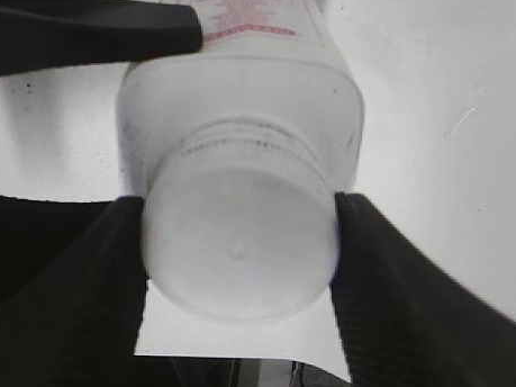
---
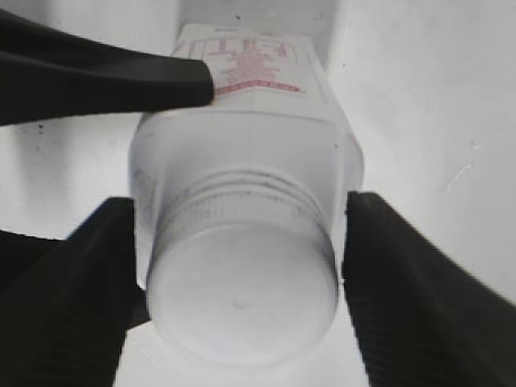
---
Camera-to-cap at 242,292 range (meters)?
It's roughly 0.107 m from the lens.
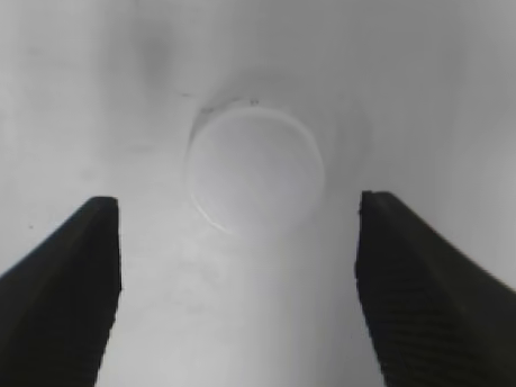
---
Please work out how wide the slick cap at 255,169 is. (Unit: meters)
I'd put it at 0.041 m.
